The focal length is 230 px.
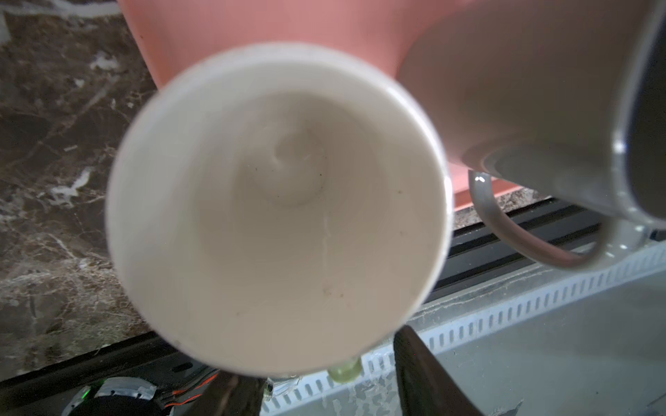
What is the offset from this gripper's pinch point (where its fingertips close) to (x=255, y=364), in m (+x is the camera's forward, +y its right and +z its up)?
(-0.026, -0.021, 0.009)

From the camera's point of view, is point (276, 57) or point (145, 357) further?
point (145, 357)

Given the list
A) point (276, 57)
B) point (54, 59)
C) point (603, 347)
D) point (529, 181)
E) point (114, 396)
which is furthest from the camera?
point (603, 347)

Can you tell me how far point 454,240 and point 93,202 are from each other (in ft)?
0.852

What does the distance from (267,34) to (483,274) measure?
0.818 ft

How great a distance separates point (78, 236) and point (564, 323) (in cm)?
45.8

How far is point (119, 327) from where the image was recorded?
0.173 meters

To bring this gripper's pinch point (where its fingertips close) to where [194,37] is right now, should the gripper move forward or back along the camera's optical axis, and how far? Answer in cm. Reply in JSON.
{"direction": "forward", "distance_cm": 2.7}

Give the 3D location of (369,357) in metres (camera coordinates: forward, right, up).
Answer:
(0.227, 0.039, -0.135)

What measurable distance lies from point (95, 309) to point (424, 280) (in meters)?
0.221

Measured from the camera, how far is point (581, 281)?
0.813 feet

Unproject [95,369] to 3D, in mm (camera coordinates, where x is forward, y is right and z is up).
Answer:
(174, -175, -112)

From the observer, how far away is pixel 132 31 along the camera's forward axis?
106mm

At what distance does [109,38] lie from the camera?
4.62 inches

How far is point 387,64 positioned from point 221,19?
94 millimetres

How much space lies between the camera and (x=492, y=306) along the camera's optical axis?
0.236m

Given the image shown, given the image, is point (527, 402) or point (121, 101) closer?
point (121, 101)

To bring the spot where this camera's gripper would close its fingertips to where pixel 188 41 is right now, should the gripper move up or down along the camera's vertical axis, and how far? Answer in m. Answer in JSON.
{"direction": "up", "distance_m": 0.132}

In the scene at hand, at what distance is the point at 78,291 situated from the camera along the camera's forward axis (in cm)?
15.8

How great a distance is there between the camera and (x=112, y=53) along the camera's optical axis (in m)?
0.120

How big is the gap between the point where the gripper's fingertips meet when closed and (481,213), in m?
0.116

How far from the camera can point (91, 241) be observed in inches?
5.86

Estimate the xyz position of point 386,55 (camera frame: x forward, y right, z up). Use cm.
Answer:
(14.1, 3.4, 8.6)

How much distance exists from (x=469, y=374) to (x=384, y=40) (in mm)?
326

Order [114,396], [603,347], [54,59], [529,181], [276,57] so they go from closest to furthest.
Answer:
[276,57] < [529,181] < [54,59] < [114,396] < [603,347]

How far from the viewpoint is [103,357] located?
6.94 inches

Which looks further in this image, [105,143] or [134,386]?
[134,386]
